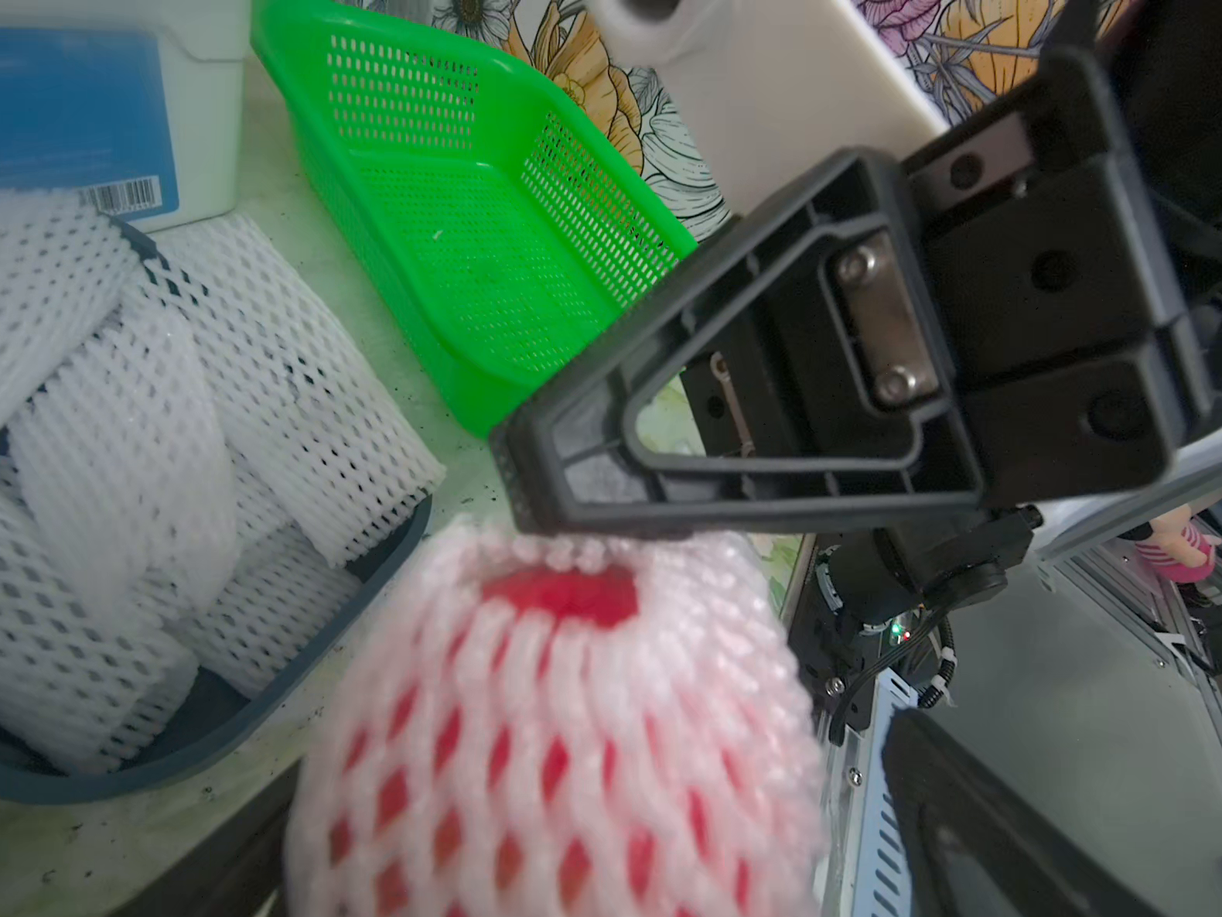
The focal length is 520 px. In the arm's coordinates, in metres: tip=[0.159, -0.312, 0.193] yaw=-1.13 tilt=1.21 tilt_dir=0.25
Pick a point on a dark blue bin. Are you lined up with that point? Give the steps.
Dark blue bin: pixel (157, 764)
Spot straight below the gripper: (446, 843)
Gap right in the image ≈ -0.097 m
Gap up in the image ≈ 0.009 m
Image right, in the arm's axes = (cos(yaw), sin(yaw)) = (cos(-1.13), sin(-1.13)) = (0.427, -0.904)
Image up, in the arm's axes = (-sin(yaw), cos(yaw)) = (0.904, 0.427)
Move = gap right × image right + gap up × image up = -0.097 × (0.427, -0.904) + 0.009 × (0.904, 0.427) = (-0.033, 0.092) m
New position = tip + move = (0.159, -0.312) + (-0.033, 0.092) = (0.126, -0.220) m
Length of the move = √((-0.033)² + 0.092²) = 0.098 m
Lined up (within 0.02 m)? 0.098 ≥ 0.02, so no
